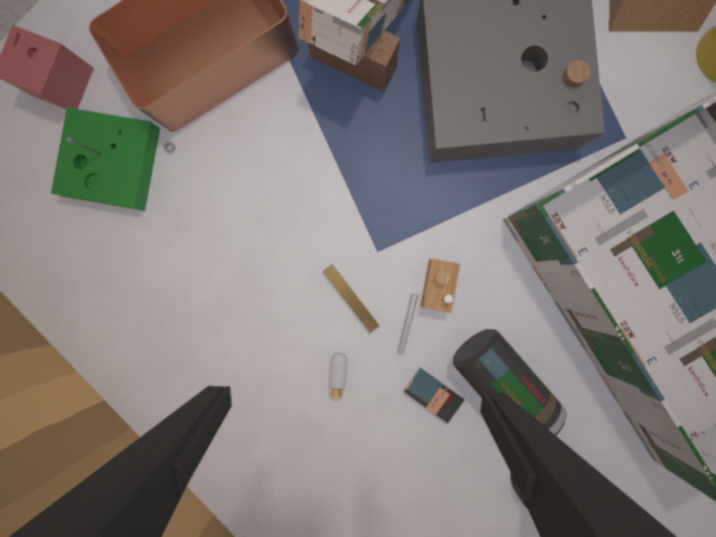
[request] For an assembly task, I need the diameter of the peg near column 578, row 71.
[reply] 0.025 metres
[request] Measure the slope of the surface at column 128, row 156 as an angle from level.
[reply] 0°
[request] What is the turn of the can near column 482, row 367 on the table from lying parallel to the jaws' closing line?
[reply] 48°
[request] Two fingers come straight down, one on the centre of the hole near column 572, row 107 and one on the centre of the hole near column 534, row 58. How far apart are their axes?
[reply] 0.070 metres
